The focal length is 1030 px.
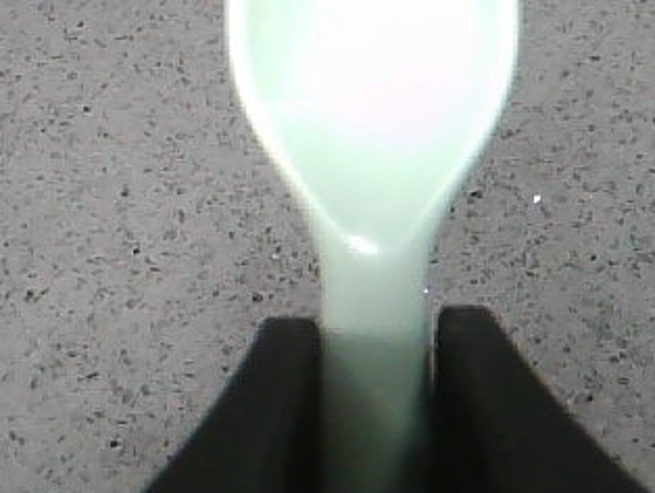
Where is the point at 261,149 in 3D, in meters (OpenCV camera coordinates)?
(-0.021, -0.031, 0.330)

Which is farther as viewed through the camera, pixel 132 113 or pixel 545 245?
pixel 132 113

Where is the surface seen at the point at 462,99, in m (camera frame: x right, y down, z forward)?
(0.015, -0.017, 0.117)

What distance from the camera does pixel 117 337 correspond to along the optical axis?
31.4 cm

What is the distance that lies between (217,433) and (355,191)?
3.7 centimetres

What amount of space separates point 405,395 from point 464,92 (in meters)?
0.034

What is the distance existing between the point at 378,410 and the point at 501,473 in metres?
0.030

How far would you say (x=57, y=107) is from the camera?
34.0 centimetres

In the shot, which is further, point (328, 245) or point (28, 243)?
point (28, 243)

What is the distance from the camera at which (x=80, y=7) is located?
0.352 m

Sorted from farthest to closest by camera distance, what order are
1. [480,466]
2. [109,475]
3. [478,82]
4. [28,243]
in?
[28,243] > [109,475] > [478,82] > [480,466]

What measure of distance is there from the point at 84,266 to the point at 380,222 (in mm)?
220

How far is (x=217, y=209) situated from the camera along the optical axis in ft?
1.064

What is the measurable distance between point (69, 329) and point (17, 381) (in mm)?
20

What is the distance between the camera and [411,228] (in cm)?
11.7

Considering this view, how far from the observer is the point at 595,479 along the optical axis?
84 millimetres

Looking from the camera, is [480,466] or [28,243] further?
[28,243]

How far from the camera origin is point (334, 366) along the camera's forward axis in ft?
0.379

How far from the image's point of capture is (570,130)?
0.322m

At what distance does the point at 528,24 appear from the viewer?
335 millimetres

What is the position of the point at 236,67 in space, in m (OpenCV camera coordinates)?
(-0.011, -0.021, 0.121)

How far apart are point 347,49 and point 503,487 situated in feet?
0.183

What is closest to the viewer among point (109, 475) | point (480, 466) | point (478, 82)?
point (480, 466)
